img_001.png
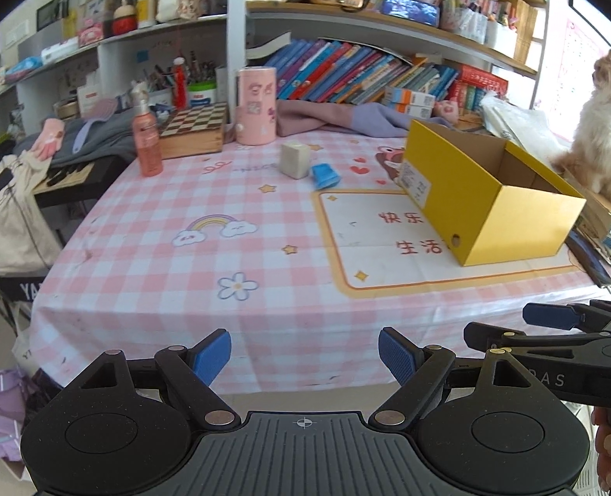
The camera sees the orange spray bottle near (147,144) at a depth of 16.4 inches.
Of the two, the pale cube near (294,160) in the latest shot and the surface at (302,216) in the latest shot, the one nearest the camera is the surface at (302,216) in the latest shot.
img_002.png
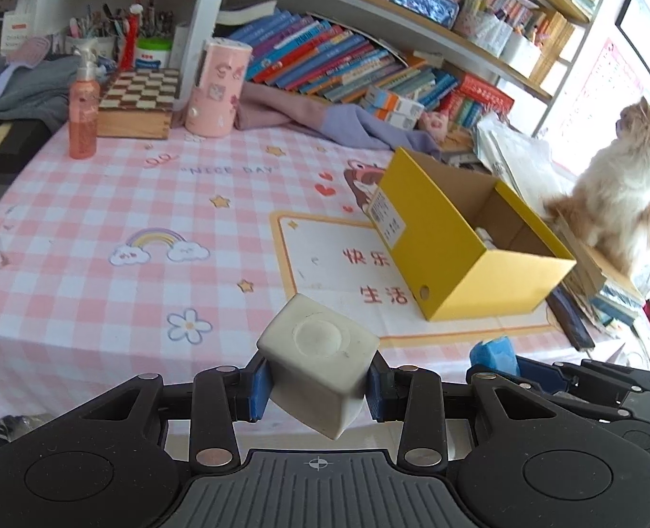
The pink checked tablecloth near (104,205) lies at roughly 13.9 inches from the camera.
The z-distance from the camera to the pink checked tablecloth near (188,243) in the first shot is 12.7 inches.
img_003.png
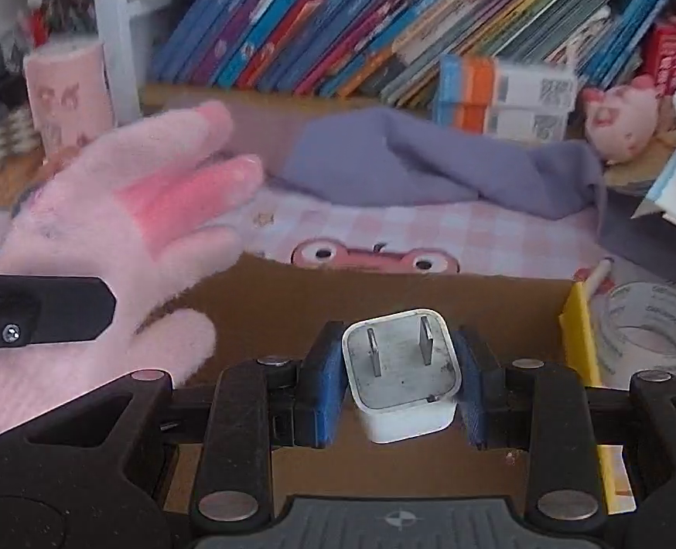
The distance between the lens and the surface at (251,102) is 26.5 inches.
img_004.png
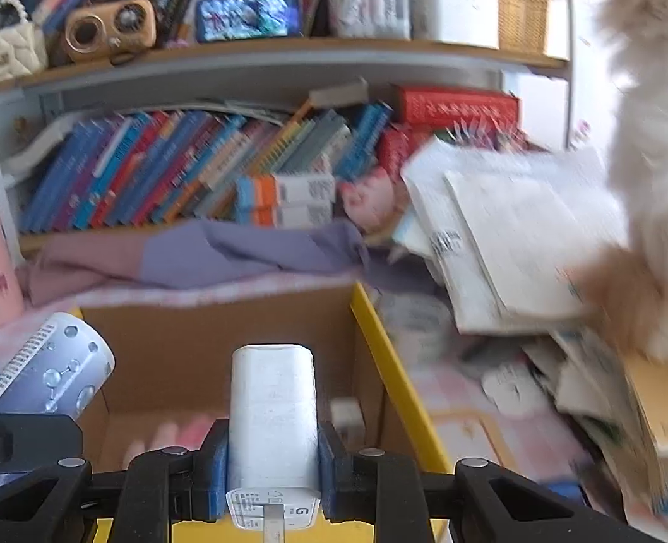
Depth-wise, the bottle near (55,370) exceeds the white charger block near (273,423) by 0.9 inches.
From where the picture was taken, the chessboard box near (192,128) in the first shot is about 20.1 inches away.
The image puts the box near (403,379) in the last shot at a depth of 10.7 inches.
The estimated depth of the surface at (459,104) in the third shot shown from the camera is 22.6 inches.
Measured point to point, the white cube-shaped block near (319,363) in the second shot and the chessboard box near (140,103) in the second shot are 21.3 inches apart.
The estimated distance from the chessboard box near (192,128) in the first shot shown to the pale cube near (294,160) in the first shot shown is 9.5 inches.
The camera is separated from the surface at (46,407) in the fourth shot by 5.1 inches.
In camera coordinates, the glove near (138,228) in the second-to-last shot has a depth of 6.9 inches.
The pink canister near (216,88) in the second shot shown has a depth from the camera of 19.5 inches.
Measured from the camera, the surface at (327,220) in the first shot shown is 14.6 inches away.
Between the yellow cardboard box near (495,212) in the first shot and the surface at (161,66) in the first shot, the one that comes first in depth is the yellow cardboard box near (495,212) in the first shot.
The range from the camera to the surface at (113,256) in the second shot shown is 12.2 inches.
